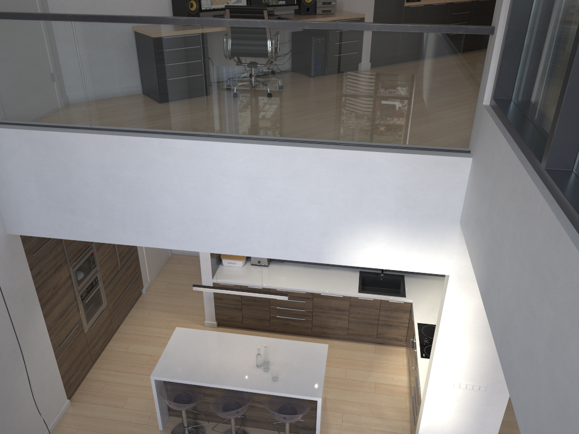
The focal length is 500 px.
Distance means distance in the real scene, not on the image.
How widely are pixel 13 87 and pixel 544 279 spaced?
4.11 metres

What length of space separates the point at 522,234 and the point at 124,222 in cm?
330

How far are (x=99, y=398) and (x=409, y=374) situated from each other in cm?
383

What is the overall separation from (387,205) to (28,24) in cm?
310

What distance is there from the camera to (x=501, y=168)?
2900 mm

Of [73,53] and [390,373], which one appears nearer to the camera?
[73,53]

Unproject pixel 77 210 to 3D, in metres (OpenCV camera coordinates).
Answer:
(-1.89, -0.06, 4.47)

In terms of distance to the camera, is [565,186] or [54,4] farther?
[54,4]

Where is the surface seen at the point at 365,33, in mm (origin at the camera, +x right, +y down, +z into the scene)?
(530, -1279, 3496)

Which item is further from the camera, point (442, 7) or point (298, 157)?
point (442, 7)

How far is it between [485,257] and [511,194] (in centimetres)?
57

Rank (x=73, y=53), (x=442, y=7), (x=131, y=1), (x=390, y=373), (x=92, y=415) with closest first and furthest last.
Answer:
(x=73, y=53), (x=131, y=1), (x=92, y=415), (x=390, y=373), (x=442, y=7)

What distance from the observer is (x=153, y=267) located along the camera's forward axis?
8263 mm

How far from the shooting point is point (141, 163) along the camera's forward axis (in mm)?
4143

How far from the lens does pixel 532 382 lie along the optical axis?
216cm

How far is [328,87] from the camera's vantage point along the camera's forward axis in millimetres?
3711

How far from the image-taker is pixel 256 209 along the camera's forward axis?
4.18m

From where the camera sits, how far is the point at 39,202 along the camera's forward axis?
450 centimetres

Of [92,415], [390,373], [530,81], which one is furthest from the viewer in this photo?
[390,373]

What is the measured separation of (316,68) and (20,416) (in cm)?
456

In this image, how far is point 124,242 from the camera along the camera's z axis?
180 inches

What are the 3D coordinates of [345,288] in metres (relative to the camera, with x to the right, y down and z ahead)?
(0.75, 0.96, 6.76)

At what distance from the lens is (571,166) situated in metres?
2.32
